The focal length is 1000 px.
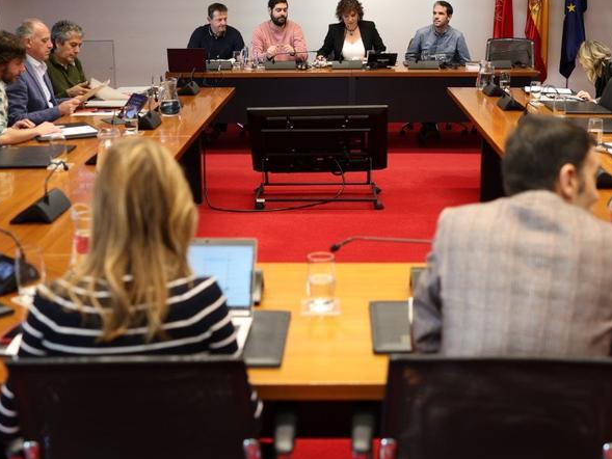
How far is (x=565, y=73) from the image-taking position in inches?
408

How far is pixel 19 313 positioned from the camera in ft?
8.54

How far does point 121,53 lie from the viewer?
1060 centimetres

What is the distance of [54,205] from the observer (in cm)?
355

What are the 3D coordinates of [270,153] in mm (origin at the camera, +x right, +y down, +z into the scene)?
(-229, -498, 6535)

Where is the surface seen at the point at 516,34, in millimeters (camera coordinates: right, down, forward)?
(2231, -2061, 10466)

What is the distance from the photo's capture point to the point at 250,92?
28.3ft

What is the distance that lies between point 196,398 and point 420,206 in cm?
498

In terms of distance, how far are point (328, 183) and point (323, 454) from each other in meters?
4.20

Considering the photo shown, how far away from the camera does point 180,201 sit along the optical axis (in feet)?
6.41

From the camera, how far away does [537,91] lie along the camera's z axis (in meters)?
6.97

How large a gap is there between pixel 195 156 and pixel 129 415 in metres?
4.97

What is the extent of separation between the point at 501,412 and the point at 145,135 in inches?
152

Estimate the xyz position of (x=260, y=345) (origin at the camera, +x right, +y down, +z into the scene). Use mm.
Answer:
(-107, 272, 2365)

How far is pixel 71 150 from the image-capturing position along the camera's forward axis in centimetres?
488

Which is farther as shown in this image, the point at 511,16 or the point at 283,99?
the point at 511,16

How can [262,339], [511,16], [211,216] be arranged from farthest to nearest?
1. [511,16]
2. [211,216]
3. [262,339]

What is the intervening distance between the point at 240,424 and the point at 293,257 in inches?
146

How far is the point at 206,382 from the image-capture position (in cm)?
182

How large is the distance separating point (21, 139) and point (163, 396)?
3.57 m

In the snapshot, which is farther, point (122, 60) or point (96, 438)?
point (122, 60)

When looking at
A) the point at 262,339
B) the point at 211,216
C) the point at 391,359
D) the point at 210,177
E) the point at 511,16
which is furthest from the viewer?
the point at 511,16

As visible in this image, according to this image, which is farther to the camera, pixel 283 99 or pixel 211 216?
pixel 283 99
